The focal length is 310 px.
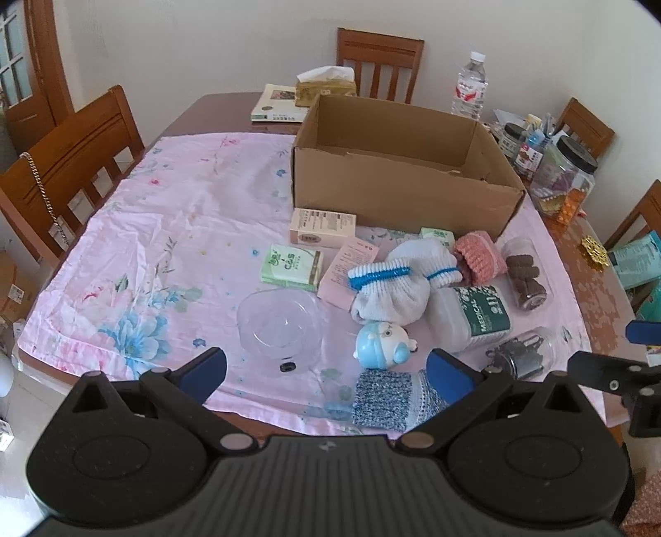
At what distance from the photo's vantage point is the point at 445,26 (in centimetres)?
95.5

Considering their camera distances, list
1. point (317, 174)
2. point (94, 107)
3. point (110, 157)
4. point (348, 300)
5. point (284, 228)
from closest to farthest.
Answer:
point (348, 300) < point (317, 174) < point (284, 228) < point (94, 107) < point (110, 157)

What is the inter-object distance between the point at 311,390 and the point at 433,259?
0.601 feet

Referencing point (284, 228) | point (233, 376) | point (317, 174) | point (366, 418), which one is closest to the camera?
point (366, 418)

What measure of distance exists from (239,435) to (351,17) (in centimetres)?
150.9

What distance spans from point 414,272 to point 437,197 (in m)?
0.103

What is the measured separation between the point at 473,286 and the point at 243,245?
282 millimetres

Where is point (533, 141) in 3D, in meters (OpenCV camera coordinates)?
(0.429, -0.284, 0.487)

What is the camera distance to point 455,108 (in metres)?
0.574

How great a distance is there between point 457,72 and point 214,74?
1.200 meters

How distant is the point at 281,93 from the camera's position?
652 mm

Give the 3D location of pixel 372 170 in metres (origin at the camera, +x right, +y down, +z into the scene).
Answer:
(0.051, -0.120, 0.328)

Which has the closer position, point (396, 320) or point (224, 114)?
point (396, 320)

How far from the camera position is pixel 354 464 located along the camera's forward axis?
5.3cm

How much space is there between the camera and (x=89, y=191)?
50.7cm

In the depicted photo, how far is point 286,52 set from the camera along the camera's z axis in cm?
114.7

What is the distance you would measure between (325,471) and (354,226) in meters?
0.335

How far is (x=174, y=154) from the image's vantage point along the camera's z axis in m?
0.497

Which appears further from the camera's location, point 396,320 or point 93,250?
point 93,250

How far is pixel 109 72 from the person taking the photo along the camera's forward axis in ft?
3.759

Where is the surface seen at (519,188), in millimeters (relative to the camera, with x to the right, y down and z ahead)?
(246, -113, 324)

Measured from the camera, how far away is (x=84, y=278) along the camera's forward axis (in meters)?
0.317
